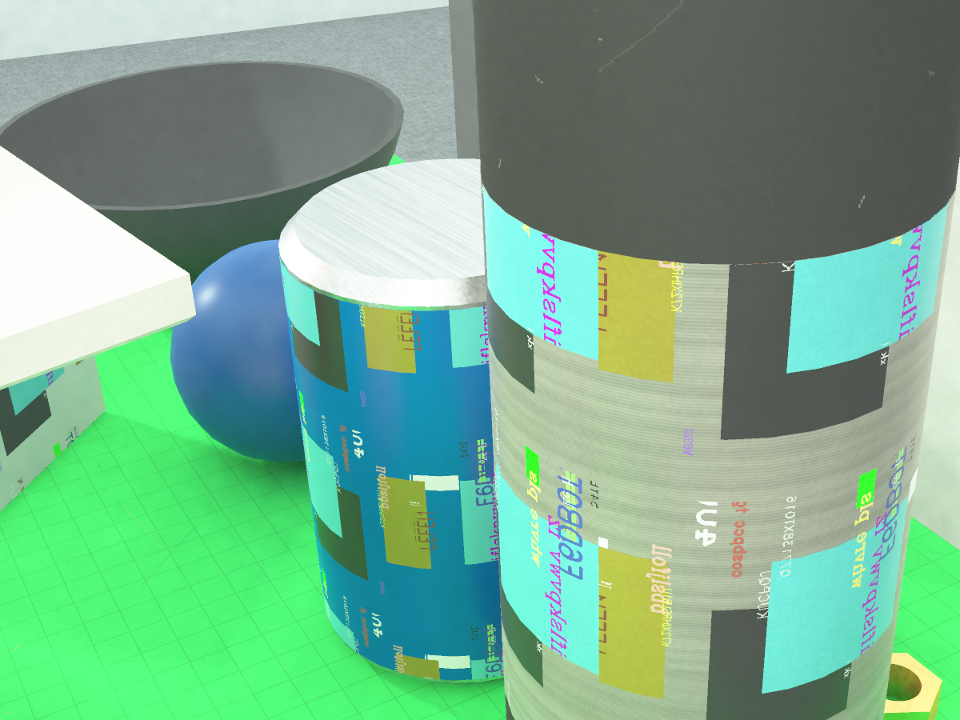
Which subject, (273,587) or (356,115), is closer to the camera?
(273,587)

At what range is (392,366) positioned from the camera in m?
0.290

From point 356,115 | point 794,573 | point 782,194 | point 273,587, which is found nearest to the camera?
point 782,194

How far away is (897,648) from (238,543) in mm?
179

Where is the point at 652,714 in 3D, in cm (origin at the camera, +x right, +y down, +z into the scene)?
(3.0, 6.1, 23.9)

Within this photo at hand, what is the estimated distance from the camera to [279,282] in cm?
39.0

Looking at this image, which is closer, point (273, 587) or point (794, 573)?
point (794, 573)

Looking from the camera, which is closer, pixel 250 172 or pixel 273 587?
pixel 273 587

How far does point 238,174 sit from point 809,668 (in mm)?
419

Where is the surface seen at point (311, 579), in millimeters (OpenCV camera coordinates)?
(-46, 59, 375)

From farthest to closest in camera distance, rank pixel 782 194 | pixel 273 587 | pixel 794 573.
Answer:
pixel 273 587, pixel 794 573, pixel 782 194

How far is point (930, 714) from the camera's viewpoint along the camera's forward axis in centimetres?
31.2

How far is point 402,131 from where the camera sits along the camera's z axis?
2.908 meters

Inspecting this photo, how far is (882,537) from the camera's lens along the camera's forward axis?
230mm

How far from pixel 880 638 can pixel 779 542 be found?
4.2cm

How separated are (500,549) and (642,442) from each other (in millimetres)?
55

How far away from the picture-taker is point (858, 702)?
24.8 centimetres

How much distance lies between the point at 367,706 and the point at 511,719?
68 mm

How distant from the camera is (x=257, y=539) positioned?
0.392 m

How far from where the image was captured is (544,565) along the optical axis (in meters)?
0.238

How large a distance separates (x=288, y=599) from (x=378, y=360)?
0.343 ft

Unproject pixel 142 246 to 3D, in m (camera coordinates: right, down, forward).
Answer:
(-0.045, -0.015, 0.183)

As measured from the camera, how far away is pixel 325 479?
1.051 feet
